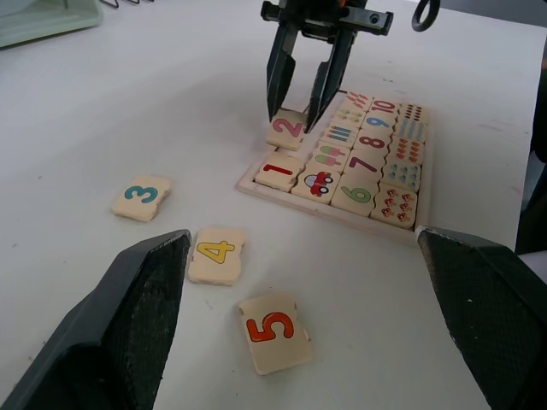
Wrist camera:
[request] Measure the width of the tile @ (279, 343) from the image. [metres]
[reply] 0.026 meters
[request] the depth at the puzzle board @ (248, 185)? [metres]
[reply] 0.239 meters
